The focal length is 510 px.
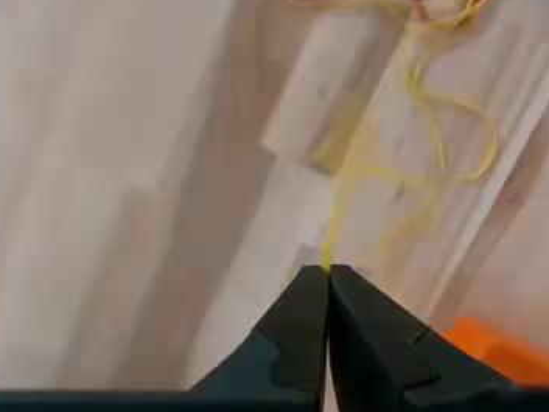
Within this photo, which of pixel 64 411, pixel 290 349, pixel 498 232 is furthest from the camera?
pixel 498 232

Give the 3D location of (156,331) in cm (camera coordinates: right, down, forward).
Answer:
(-6.9, 7.4, 29.6)

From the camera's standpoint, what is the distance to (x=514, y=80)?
261 mm

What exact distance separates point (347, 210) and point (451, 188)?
59mm

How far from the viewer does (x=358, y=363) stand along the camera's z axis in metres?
0.08

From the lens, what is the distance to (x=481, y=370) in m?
0.06

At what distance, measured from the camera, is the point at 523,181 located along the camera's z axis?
0.27 metres

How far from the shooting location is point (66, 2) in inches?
9.99

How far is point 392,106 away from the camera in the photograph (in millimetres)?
265

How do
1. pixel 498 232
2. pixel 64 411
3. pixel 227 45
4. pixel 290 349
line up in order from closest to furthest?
pixel 64 411, pixel 290 349, pixel 227 45, pixel 498 232

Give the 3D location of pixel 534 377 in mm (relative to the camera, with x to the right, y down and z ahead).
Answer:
(157, 104, 300)

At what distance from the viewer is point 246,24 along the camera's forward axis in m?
0.26

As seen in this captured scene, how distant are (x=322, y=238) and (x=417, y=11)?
12.9 cm

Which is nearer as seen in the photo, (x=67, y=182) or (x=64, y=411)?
(x=64, y=411)

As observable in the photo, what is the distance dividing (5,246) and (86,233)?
0.05 metres

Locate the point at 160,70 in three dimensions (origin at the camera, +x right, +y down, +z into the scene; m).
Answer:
(-0.059, -0.070, 0.261)

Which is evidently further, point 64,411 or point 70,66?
point 70,66

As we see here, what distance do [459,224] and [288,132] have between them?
0.357ft

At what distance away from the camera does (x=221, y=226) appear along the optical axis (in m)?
0.28

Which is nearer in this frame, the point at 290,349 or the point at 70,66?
the point at 290,349

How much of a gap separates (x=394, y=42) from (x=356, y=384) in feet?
0.71

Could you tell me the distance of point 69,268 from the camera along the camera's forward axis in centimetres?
28.7

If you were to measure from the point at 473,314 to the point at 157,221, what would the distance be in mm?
190
